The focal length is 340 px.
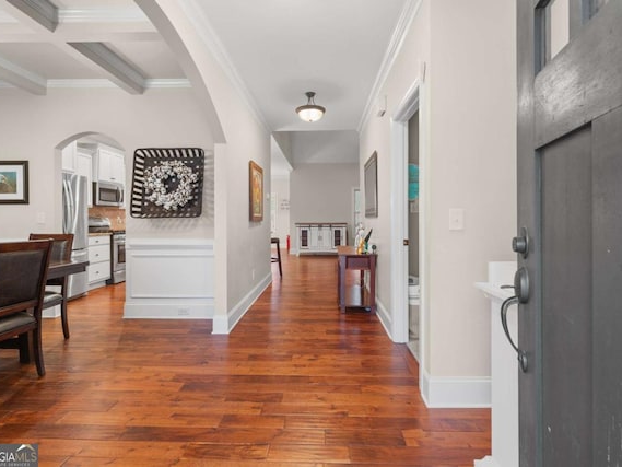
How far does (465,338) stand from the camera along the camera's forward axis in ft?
6.49

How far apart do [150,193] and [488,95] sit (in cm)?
326

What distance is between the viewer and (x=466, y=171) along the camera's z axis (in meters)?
1.95

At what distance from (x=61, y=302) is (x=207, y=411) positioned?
6.59 ft

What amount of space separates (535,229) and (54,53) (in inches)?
164

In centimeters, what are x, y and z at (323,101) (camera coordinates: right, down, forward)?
(15, -166, 427)

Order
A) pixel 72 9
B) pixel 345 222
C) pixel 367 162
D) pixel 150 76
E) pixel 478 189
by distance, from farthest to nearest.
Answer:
pixel 345 222 > pixel 367 162 > pixel 150 76 > pixel 72 9 > pixel 478 189

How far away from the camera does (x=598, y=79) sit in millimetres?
567

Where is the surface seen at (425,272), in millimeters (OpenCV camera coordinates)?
(697, 238, 2054)

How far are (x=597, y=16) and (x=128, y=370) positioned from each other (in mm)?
2985

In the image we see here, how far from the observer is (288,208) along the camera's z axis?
43.4 ft

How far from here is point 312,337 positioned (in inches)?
124

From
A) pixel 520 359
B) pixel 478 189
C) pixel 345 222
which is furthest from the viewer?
pixel 345 222

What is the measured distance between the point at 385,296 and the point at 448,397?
1546 mm

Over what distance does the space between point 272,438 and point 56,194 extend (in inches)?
148

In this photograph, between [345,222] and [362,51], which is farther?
[345,222]

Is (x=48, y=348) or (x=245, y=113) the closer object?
(x=48, y=348)

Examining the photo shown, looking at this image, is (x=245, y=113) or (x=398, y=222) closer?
(x=398, y=222)

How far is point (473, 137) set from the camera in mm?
1942

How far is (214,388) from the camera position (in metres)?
2.21

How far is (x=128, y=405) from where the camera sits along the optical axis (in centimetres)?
203

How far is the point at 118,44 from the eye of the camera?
10.0ft

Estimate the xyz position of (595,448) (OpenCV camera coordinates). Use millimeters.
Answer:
(504, 381, 594)
